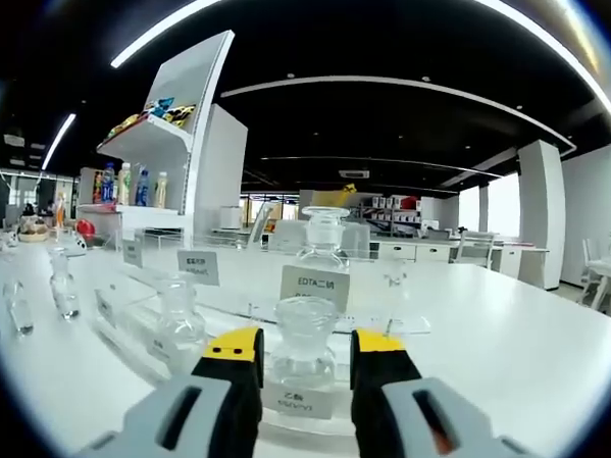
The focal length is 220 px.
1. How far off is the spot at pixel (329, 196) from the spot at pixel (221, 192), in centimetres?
Approximately 330.2 cm.
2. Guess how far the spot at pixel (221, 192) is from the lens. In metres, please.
Close to 2.964 m.
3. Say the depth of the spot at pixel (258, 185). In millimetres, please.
Its depth is about 5696 mm.
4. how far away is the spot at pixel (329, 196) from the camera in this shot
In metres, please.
It's roughly 5.664 m from the lens.
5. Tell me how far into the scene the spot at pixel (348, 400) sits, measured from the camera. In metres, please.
Around 0.101 m.
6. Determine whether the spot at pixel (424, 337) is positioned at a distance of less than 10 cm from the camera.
no
